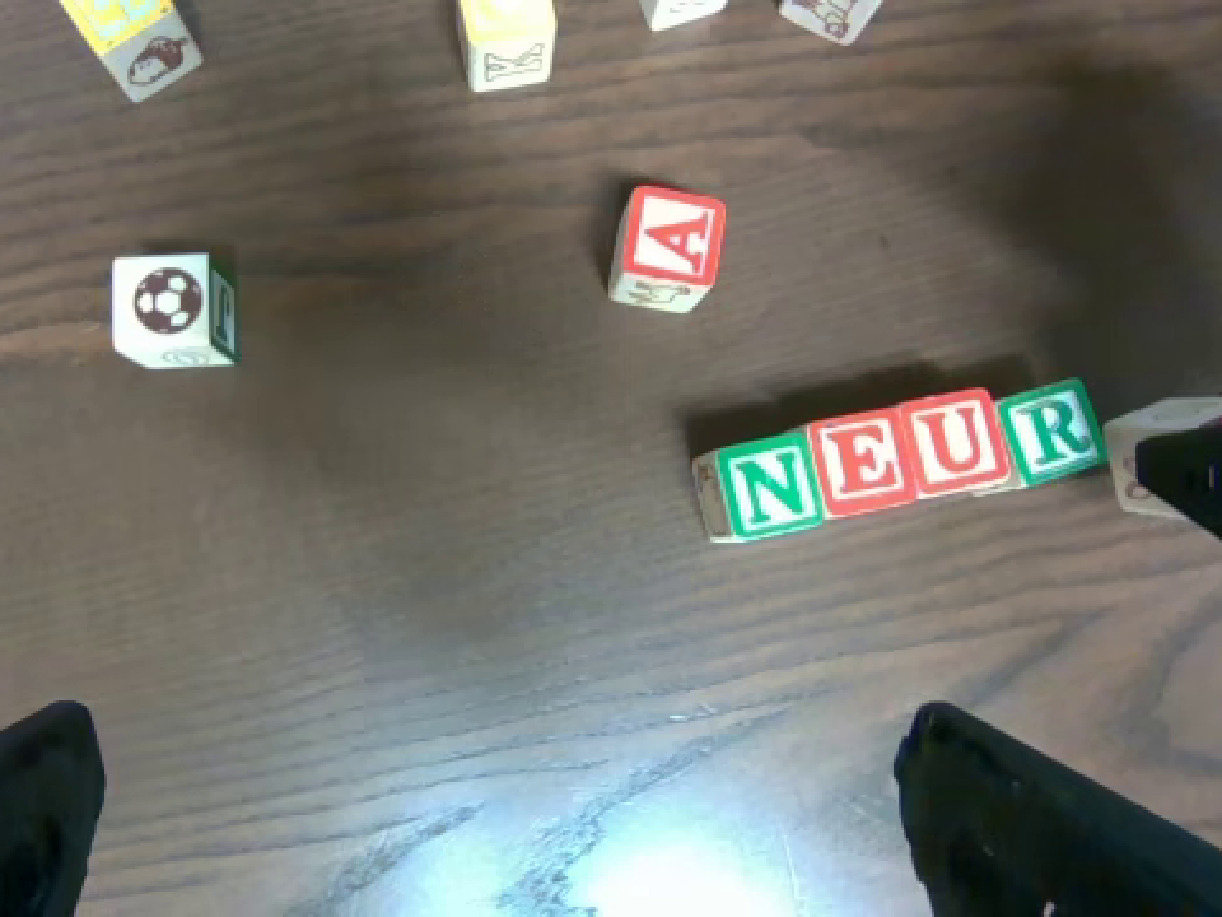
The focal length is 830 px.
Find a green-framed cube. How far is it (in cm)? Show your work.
Location: (1050, 419)
Opposite edges: (1039, 388), (1067, 475)
Apparent size = √((1067 − 1039)² + (475 − 388)²) = 91 px
Actual size ≈ 2.8 cm
Distance from the camera = focal length × actual size / apparent size = 830 × 2.8 / 91 = 25.5 cm
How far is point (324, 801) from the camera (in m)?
0.267
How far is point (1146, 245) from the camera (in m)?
0.294
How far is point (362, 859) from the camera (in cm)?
26.6
